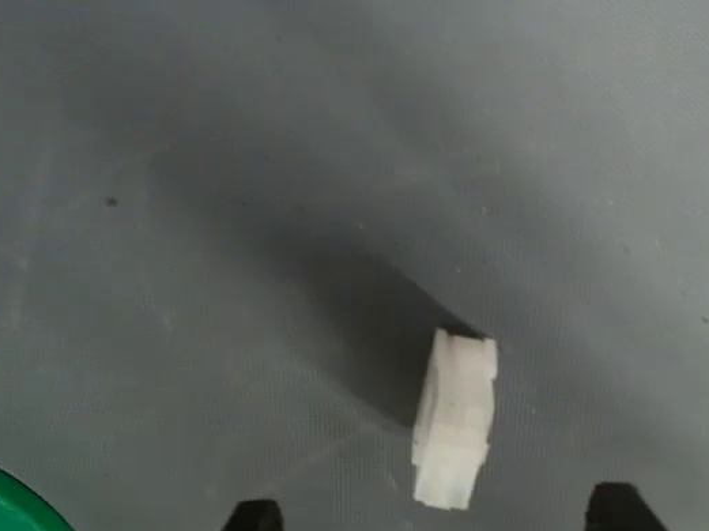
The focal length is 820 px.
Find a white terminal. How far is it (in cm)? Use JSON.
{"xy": [456, 407], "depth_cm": 14.9}
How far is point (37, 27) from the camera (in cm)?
14.4
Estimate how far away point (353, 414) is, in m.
0.17
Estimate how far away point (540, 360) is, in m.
0.16
